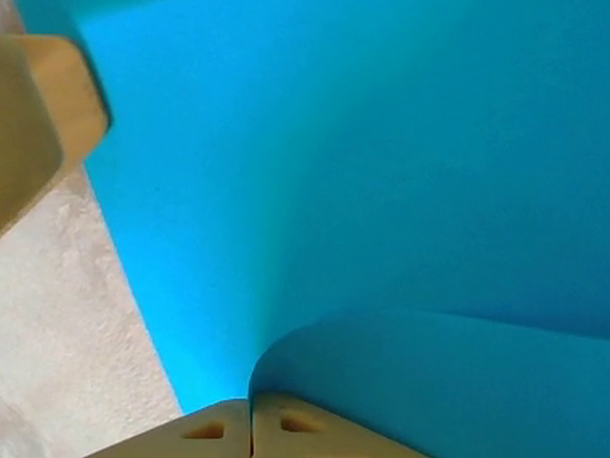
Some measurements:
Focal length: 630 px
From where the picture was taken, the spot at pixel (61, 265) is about 5.0 inches away.
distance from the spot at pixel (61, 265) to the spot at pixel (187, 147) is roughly 2.4 inches
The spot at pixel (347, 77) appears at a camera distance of 2.4 inches.
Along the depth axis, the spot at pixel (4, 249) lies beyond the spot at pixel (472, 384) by 3.2 inches.
